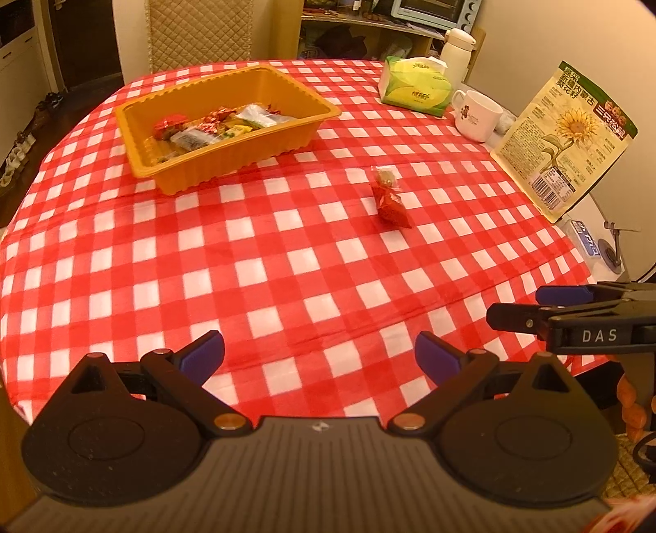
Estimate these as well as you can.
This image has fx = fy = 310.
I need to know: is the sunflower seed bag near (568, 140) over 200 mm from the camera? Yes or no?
yes
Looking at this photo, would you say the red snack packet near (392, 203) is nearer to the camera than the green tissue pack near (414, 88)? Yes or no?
yes
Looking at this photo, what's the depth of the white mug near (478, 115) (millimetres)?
roughly 472 mm
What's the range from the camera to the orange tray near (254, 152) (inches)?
roughly 14.3 in
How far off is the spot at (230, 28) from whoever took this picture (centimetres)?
roughly 91.2 cm
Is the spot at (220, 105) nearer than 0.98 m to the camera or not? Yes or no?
yes
